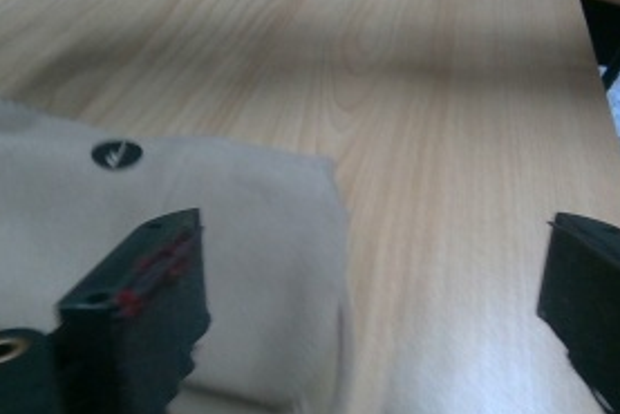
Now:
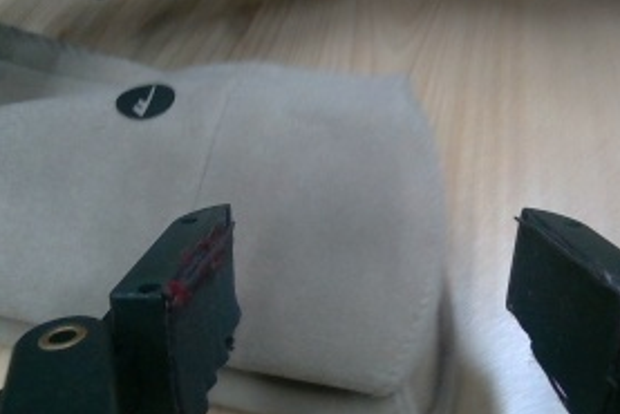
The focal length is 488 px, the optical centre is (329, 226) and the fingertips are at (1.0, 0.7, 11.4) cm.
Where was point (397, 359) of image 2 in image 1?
[295, 376]
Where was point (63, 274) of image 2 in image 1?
[30, 290]
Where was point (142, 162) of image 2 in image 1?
[109, 205]
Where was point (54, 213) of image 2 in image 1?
[30, 239]
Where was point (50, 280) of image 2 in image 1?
[18, 295]
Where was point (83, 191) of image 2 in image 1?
[57, 224]
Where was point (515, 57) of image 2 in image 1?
[438, 141]
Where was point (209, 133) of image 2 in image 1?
[167, 187]
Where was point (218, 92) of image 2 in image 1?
[177, 155]
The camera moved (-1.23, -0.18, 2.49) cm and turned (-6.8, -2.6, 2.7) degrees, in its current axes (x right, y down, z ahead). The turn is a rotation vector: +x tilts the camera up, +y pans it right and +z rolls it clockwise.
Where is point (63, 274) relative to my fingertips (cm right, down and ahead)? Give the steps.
Same point in image 1: (30, 290)
Lens distortion: too large to triangulate
Depth: about 10.9 cm
Right of the camera = (x - centre x) * depth / focal length = (63 - 329) * 10.9 / 488 = -5.9 cm
Down from the camera = (y - centre y) * depth / focal length = (274 - 226) * 10.9 / 488 = 1.1 cm
From the fingertips = (right, down, depth) - fingertips = (-5.9, 1.1, 10.9) - (1.0, 0.7, 11.4) = (-6.9, 0.4, -0.5) cm
Would closing now pinch that exact spot? no
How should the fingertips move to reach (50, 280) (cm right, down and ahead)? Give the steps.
Same point in image 1: (18, 295)
Lens distortion: too large to triangulate
Depth: about 10.8 cm
Right of the camera = (x - centre x) * depth / focal length = (50 - 329) * 10.8 / 488 = -6.2 cm
Down from the camera = (y - centre y) * depth / focal length = (280 - 226) * 10.8 / 488 = 1.2 cm
From the fingertips = (right, down, depth) - fingertips = (-6.2, 1.2, 10.8) - (1.0, 0.7, 11.4) = (-7.2, 0.5, -0.6) cm
Would closing now pinch that exact spot? no
